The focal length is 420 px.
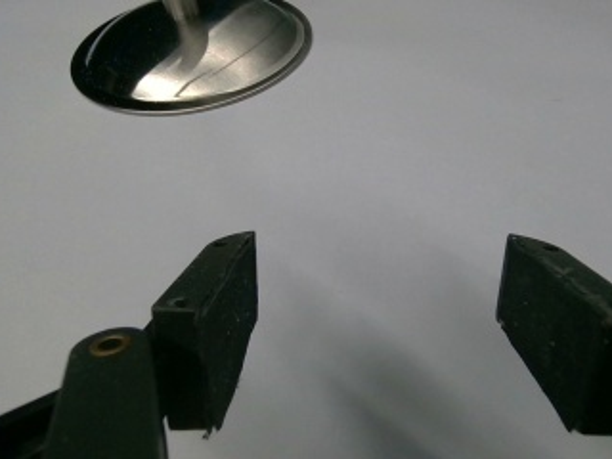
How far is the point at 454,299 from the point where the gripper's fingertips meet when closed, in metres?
0.051

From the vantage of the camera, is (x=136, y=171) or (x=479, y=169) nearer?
(x=479, y=169)

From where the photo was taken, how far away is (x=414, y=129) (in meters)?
0.199

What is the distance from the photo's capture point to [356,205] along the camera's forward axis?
175 millimetres

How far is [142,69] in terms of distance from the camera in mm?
251

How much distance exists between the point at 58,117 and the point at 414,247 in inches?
8.08

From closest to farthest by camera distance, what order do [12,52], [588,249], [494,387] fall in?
[494,387] < [588,249] < [12,52]

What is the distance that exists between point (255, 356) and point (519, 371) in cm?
8.5

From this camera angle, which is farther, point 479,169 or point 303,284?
point 479,169

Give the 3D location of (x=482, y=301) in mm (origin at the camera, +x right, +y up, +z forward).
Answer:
(62, -25, 141)

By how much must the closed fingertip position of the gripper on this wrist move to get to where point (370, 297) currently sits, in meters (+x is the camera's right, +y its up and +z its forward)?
(0.006, -0.018, 0.037)

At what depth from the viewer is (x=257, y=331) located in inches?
5.73

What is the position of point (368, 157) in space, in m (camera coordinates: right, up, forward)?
(0.029, 0.033, 0.191)

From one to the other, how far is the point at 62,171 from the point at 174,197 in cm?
6.4

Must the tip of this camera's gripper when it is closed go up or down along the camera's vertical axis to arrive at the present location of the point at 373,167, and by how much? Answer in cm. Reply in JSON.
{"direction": "up", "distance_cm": 3.5}

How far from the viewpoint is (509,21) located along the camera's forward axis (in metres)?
0.252

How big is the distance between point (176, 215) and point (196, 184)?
1.8 cm

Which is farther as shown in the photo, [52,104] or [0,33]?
[0,33]

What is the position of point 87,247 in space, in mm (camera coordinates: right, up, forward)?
(-90, -8, 179)

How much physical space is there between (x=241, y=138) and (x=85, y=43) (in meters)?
0.144

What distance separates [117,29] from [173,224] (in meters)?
0.170

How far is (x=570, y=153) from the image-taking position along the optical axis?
0.582 feet

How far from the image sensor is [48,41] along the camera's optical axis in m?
0.290

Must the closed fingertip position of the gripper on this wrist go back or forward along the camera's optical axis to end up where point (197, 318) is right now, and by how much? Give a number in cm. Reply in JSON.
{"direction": "back", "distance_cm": 4.5}

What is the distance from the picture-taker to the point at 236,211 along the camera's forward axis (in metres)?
0.181

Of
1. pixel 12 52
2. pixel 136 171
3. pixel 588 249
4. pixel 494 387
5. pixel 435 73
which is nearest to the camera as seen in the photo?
pixel 494 387

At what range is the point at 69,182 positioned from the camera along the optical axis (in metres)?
0.204
